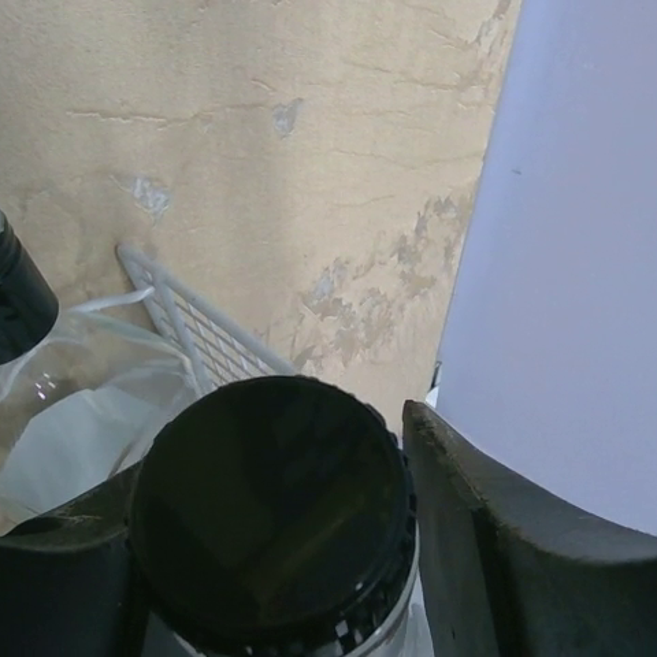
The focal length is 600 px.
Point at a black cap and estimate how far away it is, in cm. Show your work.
Location: (274, 505)
Opposite edges: (130, 516), (414, 516)
Apparent span = 414 − 130 = 284 px
Physical span ≈ 4.0 cm
Distance from the camera = focal length × physical span ÷ apparent span = 600 × 4.0 ÷ 284 = 8.5 cm
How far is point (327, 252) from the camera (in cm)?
32.5
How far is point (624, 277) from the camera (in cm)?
40.0
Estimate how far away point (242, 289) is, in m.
0.289
